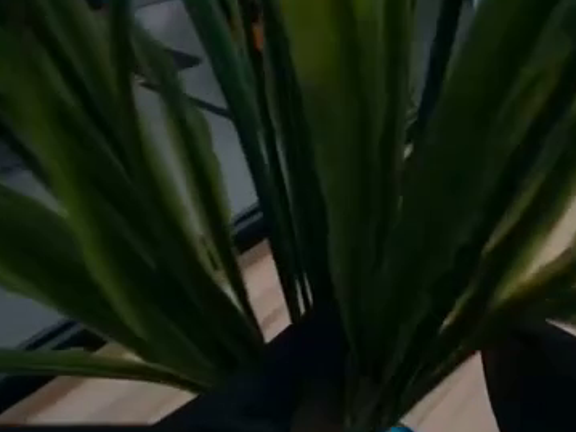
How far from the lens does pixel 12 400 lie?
304 millimetres

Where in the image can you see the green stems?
[358,260]

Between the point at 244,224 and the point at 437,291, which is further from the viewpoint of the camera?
the point at 244,224

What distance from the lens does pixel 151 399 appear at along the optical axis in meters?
0.293

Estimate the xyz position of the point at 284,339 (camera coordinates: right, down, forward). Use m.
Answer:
(0.000, 0.020, 0.083)

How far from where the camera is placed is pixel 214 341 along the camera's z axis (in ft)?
0.352

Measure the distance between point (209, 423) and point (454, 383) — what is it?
23.9 centimetres

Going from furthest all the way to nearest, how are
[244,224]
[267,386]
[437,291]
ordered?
[244,224]
[437,291]
[267,386]

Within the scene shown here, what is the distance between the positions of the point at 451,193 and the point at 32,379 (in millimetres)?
297

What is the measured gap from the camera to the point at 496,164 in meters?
0.081

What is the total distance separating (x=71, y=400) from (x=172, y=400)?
0.186 feet

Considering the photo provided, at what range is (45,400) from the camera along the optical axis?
0.998 ft

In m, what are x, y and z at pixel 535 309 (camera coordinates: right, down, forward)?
(0.045, 0.017, 0.088)

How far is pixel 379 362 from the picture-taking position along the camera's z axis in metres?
0.094

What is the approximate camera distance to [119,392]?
30.0 centimetres

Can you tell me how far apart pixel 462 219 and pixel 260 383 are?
43 millimetres

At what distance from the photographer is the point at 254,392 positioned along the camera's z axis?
66 millimetres

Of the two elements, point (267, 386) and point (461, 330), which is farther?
point (461, 330)
